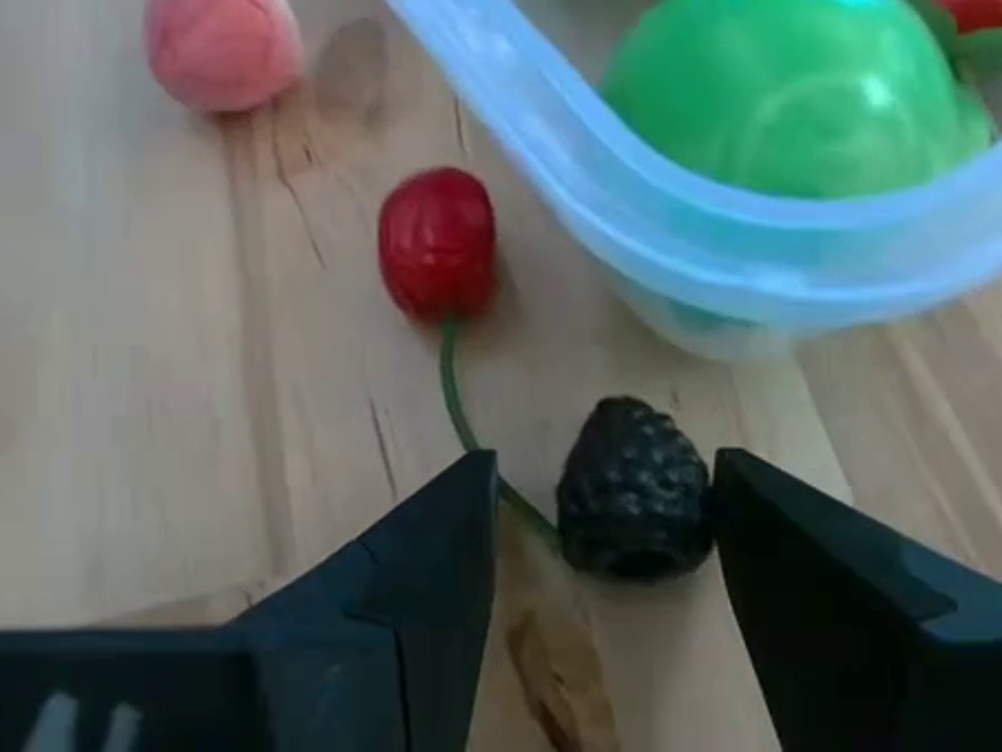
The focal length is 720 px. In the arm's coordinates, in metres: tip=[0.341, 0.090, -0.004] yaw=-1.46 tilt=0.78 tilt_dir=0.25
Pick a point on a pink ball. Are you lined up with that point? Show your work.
Pink ball: pixel (224, 36)
Where the gripper would land, going straight down: (610, 478)
Gap right in the picture ≈ -0.068 m
Gap up in the picture ≈ 0.081 m
Picture right, in the arm's axes = (cos(yaw), sin(yaw)) = (cos(-1.46), sin(-1.46)) = (0.111, -0.994)
Picture up, in the arm's axes = (-sin(yaw), cos(yaw)) = (0.994, 0.111)
Move = gap right × picture right + gap up × picture up = -0.068 × (0.111, -0.994) + 0.081 × (0.994, 0.111) = (0.073, 0.077) m
New position = tip + move = (0.341, 0.090) + (0.073, 0.077) = (0.414, 0.167) m
Distance to move = √(0.073² + 0.077²) = 0.106 m
Lined up (within 0.02 m)? 0.106 ≥ 0.02, so no
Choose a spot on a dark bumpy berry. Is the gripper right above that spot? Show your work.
Dark bumpy berry: pixel (633, 487)
Where the gripper would land, going straight down: (610, 478)
Gap right in the picture ≈ 0.003 m
Gap up in the picture ≈ -0.002 m
Picture right, in the arm's axes = (cos(yaw), sin(yaw)) = (cos(-1.46), sin(-1.46)) = (0.111, -0.994)
Picture up, in the arm's axes = (-sin(yaw), cos(yaw)) = (0.994, 0.111)
Move = gap right × picture right + gap up × picture up = 0.003 × (0.111, -0.994) + (-0.002) × (0.994, 0.111) = (-0.002, -0.003) m
New position = tip + move = (0.341, 0.090) + (-0.002, -0.003) = (0.339, 0.087) m
Distance to move = √((-0.002)² + (-0.003)²) = 0.004 m
Lined up (within 0.02 m)? 0.004 < 0.02, so yes
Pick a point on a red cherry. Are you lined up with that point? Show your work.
Red cherry: pixel (439, 244)
Where the gripper would land, going straight down: (610, 478)
Gap right in the picture ≈ -0.026 m
Gap up in the picture ≈ 0.036 m
Picture right, in the arm's axes = (cos(yaw), sin(yaw)) = (cos(-1.46), sin(-1.46)) = (0.111, -0.994)
Picture up, in the arm's axes = (-sin(yaw), cos(yaw)) = (0.994, 0.111)
Move = gap right × picture right + gap up × picture up = -0.026 × (0.111, -0.994) + 0.036 × (0.994, 0.111) = (0.033, 0.030) m
New position = tip + move = (0.341, 0.090) + (0.033, 0.030) = (0.374, 0.120) m
Distance to move = √(0.033² + 0.030²) = 0.045 m
Lined up (within 0.02 m)? 0.045 ≥ 0.02, so no
